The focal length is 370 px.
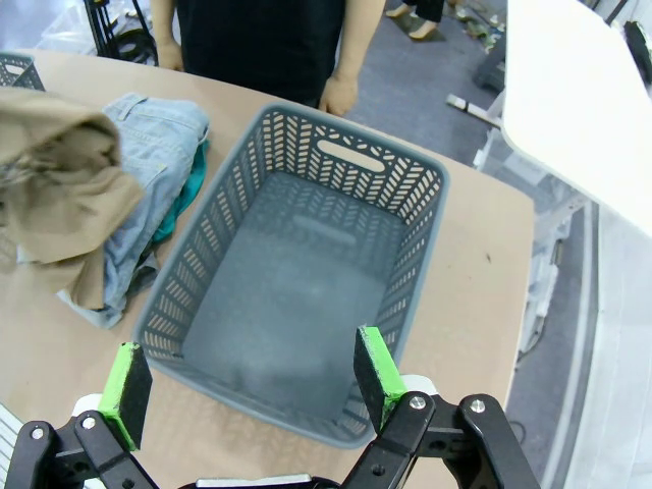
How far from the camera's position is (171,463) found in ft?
1.131

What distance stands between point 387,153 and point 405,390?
33.3 cm

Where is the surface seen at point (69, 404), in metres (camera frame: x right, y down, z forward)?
(-0.315, 0.189, 0.349)

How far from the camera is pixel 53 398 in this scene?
34.7 centimetres

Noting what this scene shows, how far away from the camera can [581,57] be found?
2.587ft

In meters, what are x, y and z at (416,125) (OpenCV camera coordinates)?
(0.445, -0.617, 1.713)

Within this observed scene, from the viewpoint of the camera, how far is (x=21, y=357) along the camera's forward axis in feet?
1.174

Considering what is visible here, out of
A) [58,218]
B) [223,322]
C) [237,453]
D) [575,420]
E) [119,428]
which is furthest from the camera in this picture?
[575,420]

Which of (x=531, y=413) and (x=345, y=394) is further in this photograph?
(x=531, y=413)

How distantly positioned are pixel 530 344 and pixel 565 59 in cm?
111.3

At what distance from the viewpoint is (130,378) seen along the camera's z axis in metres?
0.103

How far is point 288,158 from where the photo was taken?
0.464 m

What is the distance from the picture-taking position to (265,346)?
406mm

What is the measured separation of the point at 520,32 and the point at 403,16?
158.1 cm

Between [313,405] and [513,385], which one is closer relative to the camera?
[313,405]

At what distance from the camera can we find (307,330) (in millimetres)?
419

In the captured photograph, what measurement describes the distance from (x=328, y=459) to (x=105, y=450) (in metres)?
0.356

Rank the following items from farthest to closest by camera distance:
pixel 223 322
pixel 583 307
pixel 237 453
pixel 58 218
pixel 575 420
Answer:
pixel 583 307 > pixel 575 420 > pixel 223 322 > pixel 237 453 > pixel 58 218

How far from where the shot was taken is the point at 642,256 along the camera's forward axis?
119.7 cm

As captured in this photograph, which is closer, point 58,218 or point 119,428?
point 119,428

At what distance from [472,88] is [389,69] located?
504 mm

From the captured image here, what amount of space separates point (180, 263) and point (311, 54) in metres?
0.465

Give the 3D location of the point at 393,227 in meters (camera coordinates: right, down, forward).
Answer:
(0.090, -0.031, 0.481)
